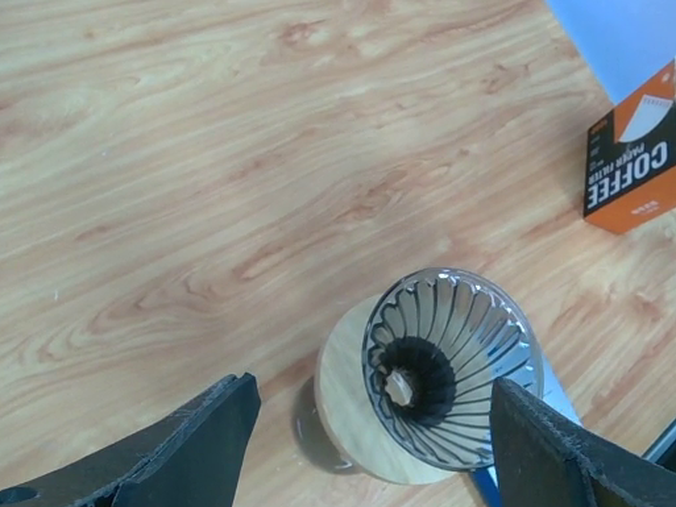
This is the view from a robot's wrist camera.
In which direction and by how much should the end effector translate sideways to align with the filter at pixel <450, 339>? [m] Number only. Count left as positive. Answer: -0.048
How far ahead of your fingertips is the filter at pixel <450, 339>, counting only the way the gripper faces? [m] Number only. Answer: 0.129
